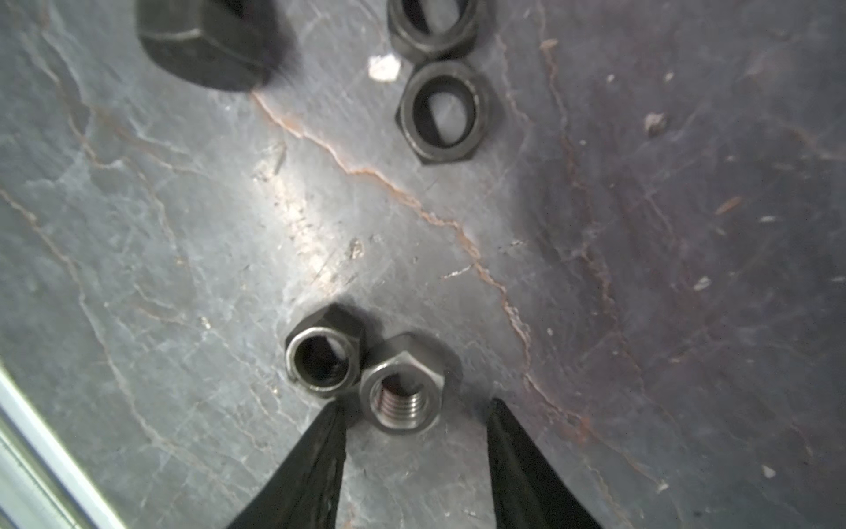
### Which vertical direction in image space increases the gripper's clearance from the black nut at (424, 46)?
down

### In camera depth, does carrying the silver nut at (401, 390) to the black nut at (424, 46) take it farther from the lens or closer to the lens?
closer

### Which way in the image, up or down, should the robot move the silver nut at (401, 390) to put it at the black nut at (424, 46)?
up

